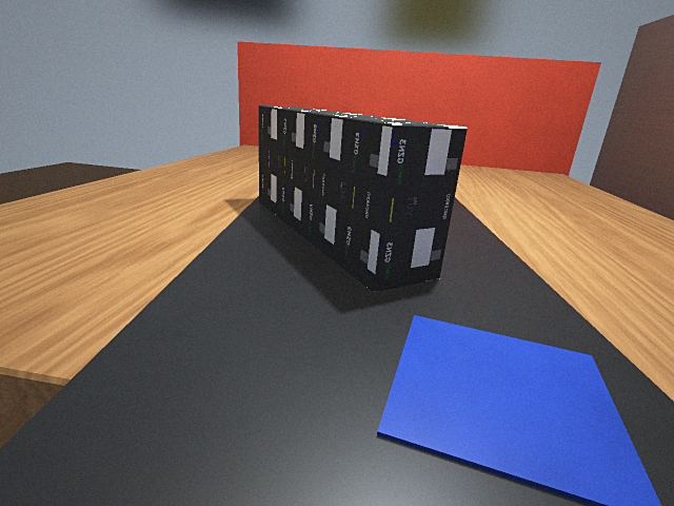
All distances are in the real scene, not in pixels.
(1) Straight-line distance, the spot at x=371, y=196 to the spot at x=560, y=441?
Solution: 0.16 m
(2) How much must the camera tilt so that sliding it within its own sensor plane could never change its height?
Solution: 68 degrees
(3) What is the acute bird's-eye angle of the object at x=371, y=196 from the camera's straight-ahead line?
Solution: 30 degrees
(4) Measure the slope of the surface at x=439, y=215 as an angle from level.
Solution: 90 degrees
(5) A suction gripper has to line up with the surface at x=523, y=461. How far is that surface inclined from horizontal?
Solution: 0 degrees
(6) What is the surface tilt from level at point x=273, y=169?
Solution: 90 degrees
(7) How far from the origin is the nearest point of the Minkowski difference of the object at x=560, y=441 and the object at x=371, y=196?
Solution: 0.04 m
